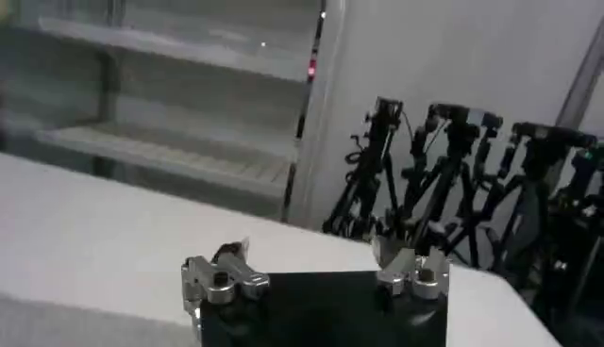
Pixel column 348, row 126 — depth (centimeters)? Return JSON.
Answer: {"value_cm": 142.0}
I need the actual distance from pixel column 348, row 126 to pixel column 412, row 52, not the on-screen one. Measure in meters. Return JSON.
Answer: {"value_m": 0.420}
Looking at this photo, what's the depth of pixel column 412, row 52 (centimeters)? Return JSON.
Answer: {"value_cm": 135.1}
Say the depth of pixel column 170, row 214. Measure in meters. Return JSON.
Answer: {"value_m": 0.557}
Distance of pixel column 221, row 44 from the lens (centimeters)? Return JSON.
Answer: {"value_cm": 129.6}
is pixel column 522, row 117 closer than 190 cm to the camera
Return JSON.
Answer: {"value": true}
